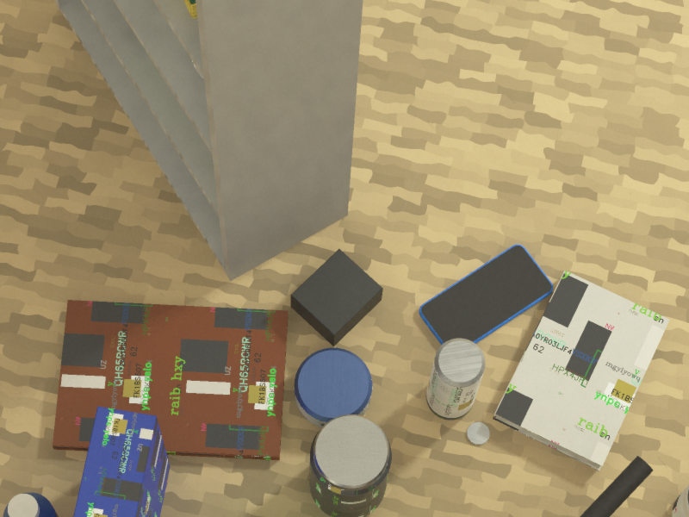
Tell me how far into the scene the point at 131,70 sits, measured from the camera. Tell me briefly. Answer: About 1.89 metres.
Is the jar seen at 349,466 less than 0.75 metres away from where the picture was taken? Answer yes or no. Answer: no
Let me check the distance from the point at 242,415 to the box seen at 336,297. Tell me briefly. Answer: About 0.17 metres, straight-line.
Camera distance of the phone seen at 487,297? Answer in a sentence. Answer: It's roughly 1.98 metres from the lens.
